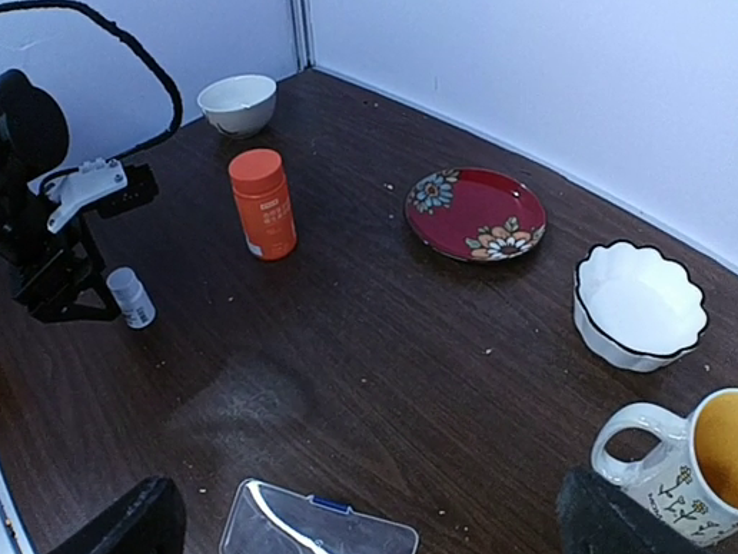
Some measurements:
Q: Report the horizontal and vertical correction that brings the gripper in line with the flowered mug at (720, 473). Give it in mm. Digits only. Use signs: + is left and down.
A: -260, +170
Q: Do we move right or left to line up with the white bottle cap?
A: left
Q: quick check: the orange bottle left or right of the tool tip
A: left
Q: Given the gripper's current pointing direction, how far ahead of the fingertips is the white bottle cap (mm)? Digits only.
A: 306
